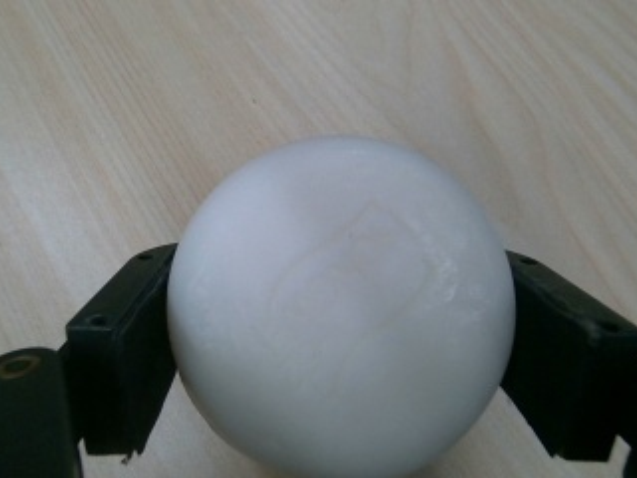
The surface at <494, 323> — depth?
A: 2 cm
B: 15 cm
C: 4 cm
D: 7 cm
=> D
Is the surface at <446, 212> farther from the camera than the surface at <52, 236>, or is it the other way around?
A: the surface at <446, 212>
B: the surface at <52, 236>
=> B
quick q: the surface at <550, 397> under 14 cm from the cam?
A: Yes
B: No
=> A
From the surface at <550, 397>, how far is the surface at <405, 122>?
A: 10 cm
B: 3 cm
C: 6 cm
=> A
